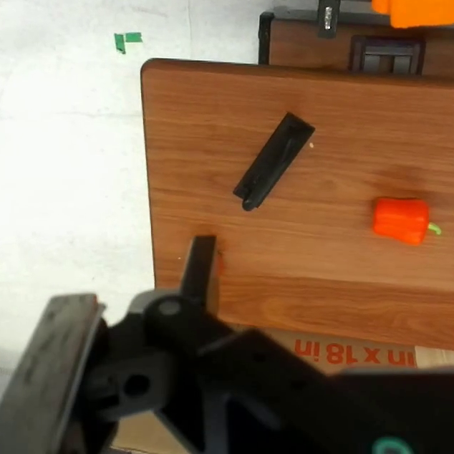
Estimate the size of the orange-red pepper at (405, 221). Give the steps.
Real span ~ 5.9 cm
Endpoints: (374, 220), (431, 223)
Span in pixels = sqrt((431 - 374)**2 + (223 - 220)**2) = 57 px
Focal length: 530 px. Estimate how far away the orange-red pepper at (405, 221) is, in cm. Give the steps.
Distance = focal length * real span / span in pixels = 530 * 5.9 / 57 = 54.9 cm
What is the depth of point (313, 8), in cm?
120.0
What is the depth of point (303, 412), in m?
0.08
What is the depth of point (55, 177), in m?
1.52
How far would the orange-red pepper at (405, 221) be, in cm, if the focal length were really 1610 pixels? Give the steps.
Distance = focal length * real span / span in pixels = 1610 * 5.9 / 57 = 166.6 cm
